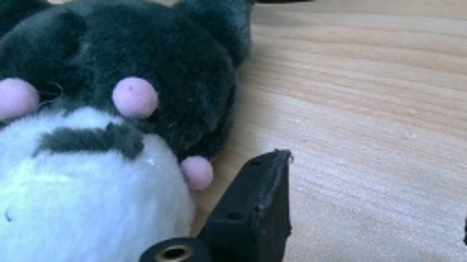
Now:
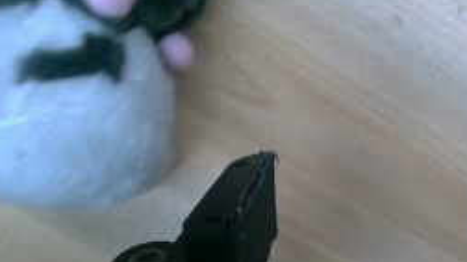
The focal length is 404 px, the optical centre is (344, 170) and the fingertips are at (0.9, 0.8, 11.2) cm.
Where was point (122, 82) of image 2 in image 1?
[134, 161]
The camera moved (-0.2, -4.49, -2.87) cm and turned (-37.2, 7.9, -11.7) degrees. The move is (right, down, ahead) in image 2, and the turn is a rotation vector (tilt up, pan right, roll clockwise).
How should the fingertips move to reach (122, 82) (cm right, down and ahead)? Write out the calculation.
Match in image 1: (134, 161)
Lens distortion: small
With the camera's turn undone = (134, 161) rotated by (37.2, -7.9, 11.7) degrees = (8, -251)
Parallax in y = -251 − 82 = -333 px
Pixels from centre = -251 − 170 = -421 px
Depth = (focal length × move down − pixels from centre × move ahead) / parallax = (404 × (-4.49) − (-421) × (-2.87)) / (-333) = (-1813.96 − 1208.27) / (-333) = -3022.23 / (-333) = 9.1 cm
Right of the camera = (x − centre x) × depth / focal length = (122 − 344) × 9.1 / 404 = -5.0 cm
Down from the camera = (y − centre y) × depth / focal length = (82 − 170) × 9.1 / 404 = -2.0 cm
Offset = (right, down, depth) − fingertips = (-5.0, -2.0, 9.1) − (0.9, 0.8, 11.2) = (-5.9, -2.8, -2.1) cm
Between the fingers? no
